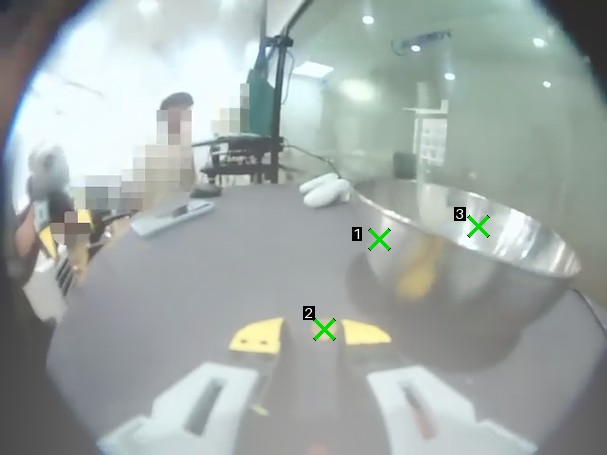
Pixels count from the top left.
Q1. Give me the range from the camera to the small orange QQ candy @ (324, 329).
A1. 127 millimeters

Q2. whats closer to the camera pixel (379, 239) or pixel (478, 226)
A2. pixel (379, 239)

